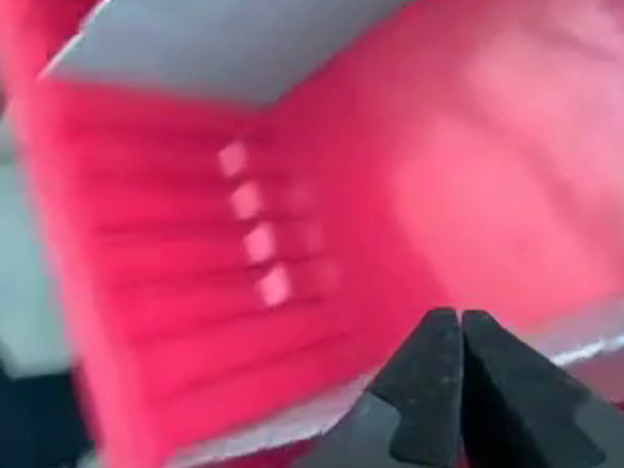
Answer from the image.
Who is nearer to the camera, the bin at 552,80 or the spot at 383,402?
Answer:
the spot at 383,402
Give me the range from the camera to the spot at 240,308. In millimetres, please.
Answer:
291 mm
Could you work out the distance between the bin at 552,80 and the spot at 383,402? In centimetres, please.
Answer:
22.4 cm
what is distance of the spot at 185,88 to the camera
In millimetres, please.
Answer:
310 mm
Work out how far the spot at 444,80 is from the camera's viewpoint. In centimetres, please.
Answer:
28.8 cm
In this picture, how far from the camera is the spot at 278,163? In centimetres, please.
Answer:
33.6 cm
